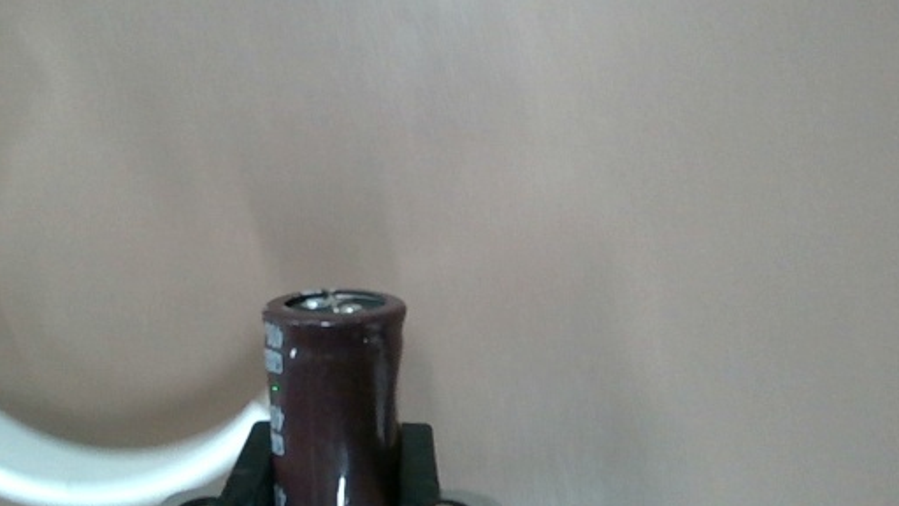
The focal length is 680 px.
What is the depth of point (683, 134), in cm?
20.8
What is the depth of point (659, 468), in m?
0.22
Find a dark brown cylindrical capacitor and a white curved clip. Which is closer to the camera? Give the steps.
Dark brown cylindrical capacitor: pixel (332, 343), depth ≈ 12.7 cm
White curved clip: pixel (4, 457), depth ≈ 22.5 cm
Depths: 12.7 < 22.5
Closer to the camera: dark brown cylindrical capacitor
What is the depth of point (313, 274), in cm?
22.4
